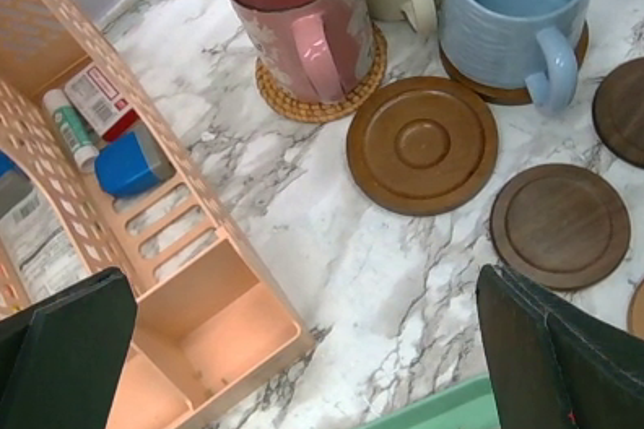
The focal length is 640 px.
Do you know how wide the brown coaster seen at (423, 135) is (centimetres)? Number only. 10.8
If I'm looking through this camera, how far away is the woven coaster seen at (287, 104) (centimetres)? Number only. 50.1
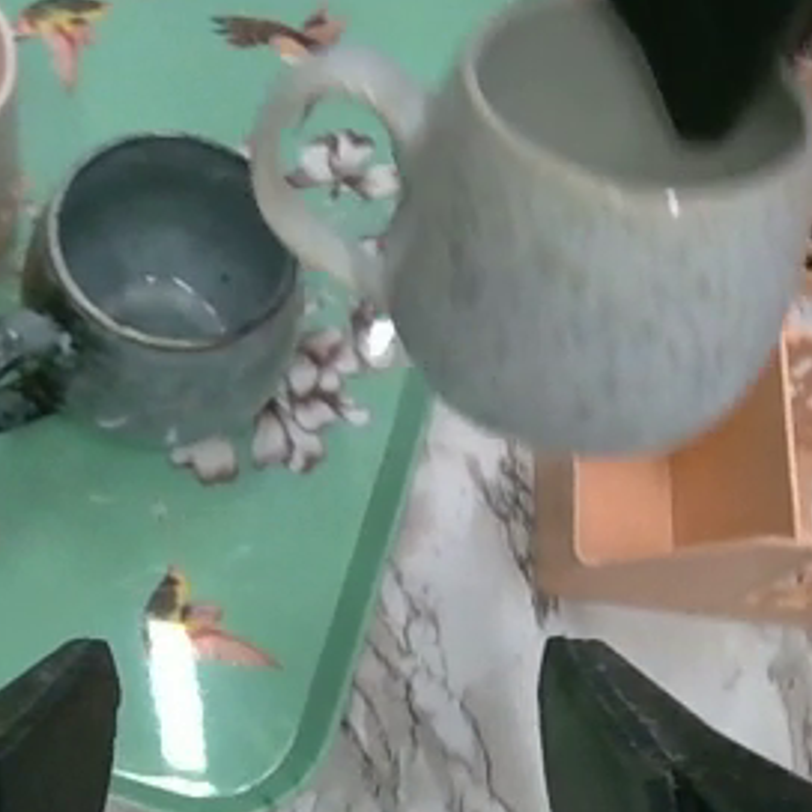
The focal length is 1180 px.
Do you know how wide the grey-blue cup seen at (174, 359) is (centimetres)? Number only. 8.8
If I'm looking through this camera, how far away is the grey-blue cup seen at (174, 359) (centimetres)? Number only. 36.5
